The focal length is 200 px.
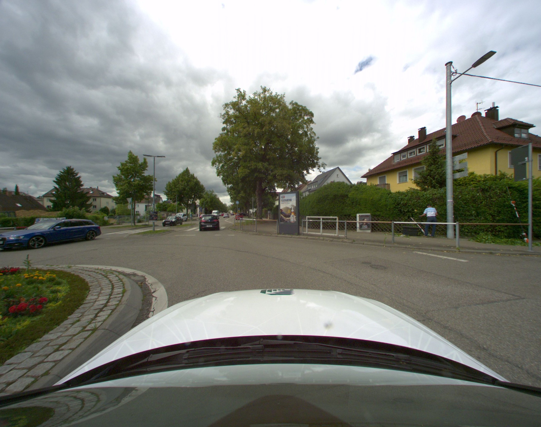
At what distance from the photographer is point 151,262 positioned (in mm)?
6712

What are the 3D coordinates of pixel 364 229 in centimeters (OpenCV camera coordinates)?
(541, 100, 1218)

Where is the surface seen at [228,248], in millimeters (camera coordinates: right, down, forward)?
(-1949, 1540, 8618)

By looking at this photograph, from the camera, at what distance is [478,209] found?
978cm

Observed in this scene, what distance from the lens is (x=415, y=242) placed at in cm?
857

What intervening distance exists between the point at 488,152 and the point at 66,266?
27136 mm

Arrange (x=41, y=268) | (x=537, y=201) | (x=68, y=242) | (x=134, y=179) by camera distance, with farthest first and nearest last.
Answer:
1. (x=134, y=179)
2. (x=68, y=242)
3. (x=537, y=201)
4. (x=41, y=268)

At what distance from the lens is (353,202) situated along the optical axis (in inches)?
515

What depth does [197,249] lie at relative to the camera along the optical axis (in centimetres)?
880

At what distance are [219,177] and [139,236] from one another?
11.0m

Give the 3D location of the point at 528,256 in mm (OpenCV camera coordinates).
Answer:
(7934, 1356, 6316)

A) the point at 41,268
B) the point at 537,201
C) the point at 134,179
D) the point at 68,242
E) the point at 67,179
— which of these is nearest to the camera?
the point at 41,268

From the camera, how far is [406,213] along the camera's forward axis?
1139cm

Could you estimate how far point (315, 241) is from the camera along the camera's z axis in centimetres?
981

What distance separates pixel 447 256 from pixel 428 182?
1150cm

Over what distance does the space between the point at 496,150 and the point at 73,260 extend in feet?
92.7

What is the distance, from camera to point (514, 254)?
6.61m

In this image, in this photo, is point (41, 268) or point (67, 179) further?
point (67, 179)

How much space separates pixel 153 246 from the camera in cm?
986

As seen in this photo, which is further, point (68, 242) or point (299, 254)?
point (68, 242)

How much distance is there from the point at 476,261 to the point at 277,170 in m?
16.2

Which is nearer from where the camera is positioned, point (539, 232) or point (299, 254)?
point (299, 254)

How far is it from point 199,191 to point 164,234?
121 ft
